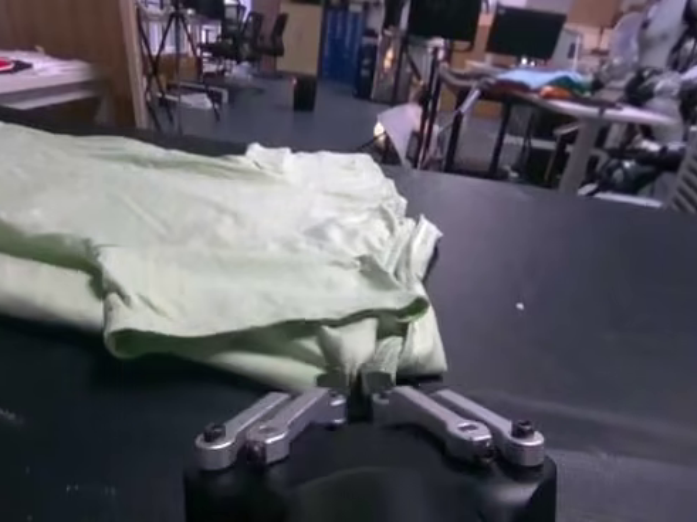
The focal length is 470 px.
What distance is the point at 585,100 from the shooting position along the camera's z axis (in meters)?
1.475

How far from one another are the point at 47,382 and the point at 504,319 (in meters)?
0.272

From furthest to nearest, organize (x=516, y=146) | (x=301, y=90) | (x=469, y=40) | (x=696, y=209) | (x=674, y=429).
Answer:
(x=301, y=90) → (x=516, y=146) → (x=469, y=40) → (x=696, y=209) → (x=674, y=429)

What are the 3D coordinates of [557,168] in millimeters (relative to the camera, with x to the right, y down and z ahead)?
(970, -432, 2210)

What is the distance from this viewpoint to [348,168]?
1.859ft

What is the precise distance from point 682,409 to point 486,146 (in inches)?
158.95

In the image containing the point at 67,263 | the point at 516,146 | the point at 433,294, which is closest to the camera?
the point at 67,263

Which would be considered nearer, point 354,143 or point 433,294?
point 433,294

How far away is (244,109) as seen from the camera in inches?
188.46

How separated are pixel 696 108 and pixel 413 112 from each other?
1.608 metres

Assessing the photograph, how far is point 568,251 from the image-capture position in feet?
1.406

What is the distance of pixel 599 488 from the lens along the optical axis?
0.205 m

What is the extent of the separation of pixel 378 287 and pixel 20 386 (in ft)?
0.641

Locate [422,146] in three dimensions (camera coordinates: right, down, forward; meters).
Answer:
(0.349, -0.542, 2.242)

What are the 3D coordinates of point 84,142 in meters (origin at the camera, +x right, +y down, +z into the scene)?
(-0.305, -0.137, 0.526)

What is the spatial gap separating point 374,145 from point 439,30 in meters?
1.813

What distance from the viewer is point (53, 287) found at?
0.265 meters

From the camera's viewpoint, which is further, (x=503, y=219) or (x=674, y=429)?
(x=503, y=219)

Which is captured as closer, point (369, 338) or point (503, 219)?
point (369, 338)

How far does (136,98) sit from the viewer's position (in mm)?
1069

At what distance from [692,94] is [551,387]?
8.287ft

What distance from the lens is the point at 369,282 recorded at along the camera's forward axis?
292 millimetres

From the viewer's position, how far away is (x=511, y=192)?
56.8 centimetres
